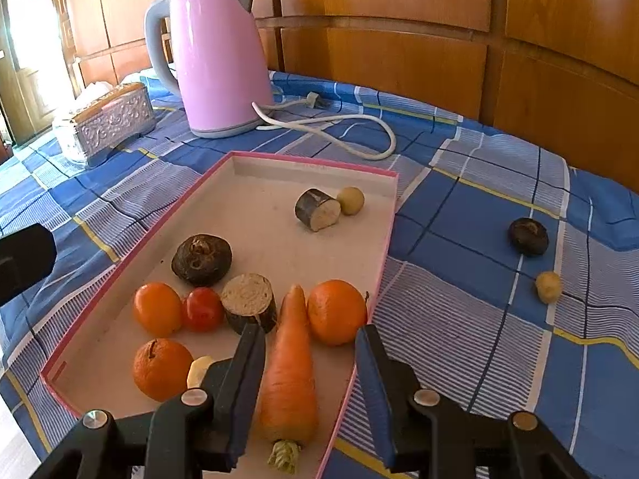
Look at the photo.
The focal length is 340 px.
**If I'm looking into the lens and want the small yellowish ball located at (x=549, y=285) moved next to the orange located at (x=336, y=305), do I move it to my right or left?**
right

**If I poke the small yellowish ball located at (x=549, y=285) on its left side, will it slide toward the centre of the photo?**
no

